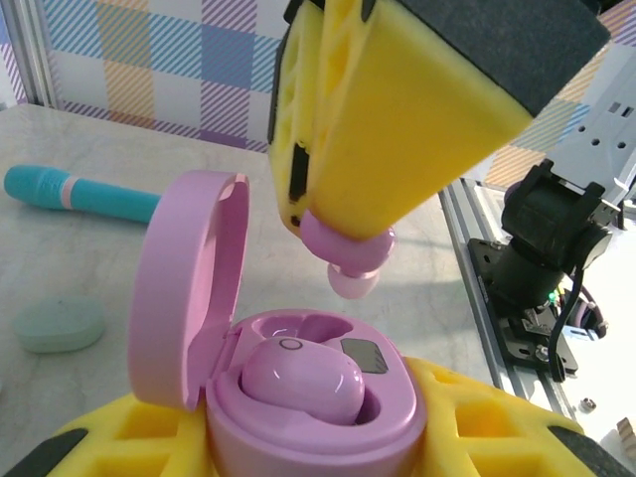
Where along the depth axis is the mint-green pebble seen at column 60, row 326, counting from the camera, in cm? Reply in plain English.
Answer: Seen from the camera, the mint-green pebble seen at column 60, row 326 lies at a depth of 28.8 centimetres.
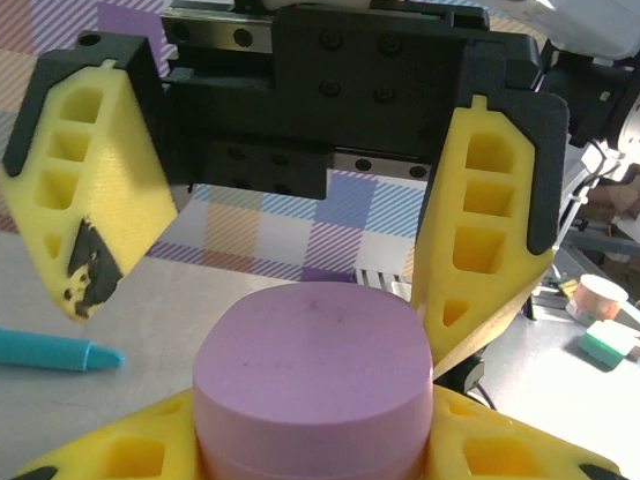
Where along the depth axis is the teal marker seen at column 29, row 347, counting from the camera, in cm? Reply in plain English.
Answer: Seen from the camera, the teal marker seen at column 29, row 347 lies at a depth of 45.1 centimetres.
